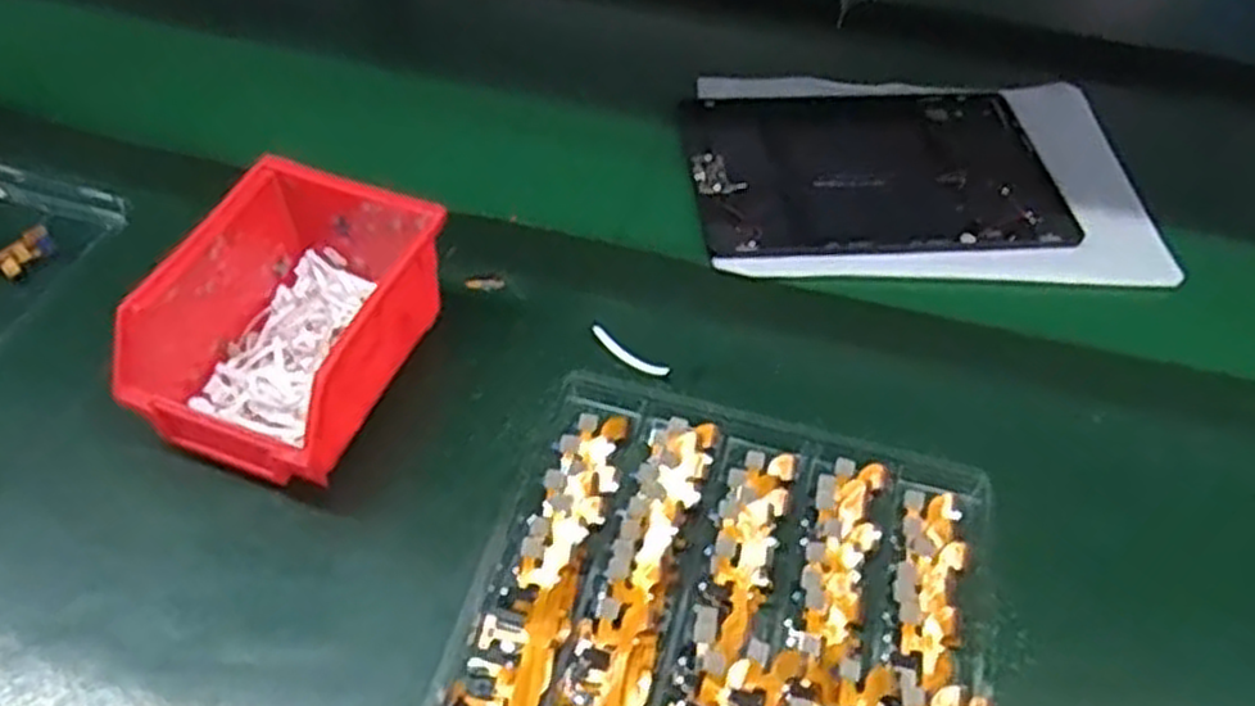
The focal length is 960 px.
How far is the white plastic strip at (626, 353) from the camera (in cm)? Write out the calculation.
Edges: (591, 329), (667, 376)
Physical size ≈ 4.7 cm
Size in pixels = sqrt((667 - 591)^2 + (376 - 329)^2) = 89 px
Depth = focal length * physical size / size in pixels = 960 * 4.7 / 89 = 50.7 cm
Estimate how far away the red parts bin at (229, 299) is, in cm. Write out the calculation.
Edges: (368, 184), (188, 451)
Physical size ≈ 15.7 cm
Size in pixels = sqrt((368 - 188)^2 + (451 - 184)^2) = 322 px
Depth = focal length * physical size / size in pixels = 960 * 15.7 / 322 = 46.8 cm
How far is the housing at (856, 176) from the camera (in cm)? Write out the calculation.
Edges: (693, 184), (1051, 176)
Physical size ≈ 23.7 cm
Size in pixels = sqrt((1051 - 693)^2 + (184 - 176)^2) = 358 px
Depth = focal length * physical size / size in pixels = 960 * 23.7 / 358 = 63.6 cm
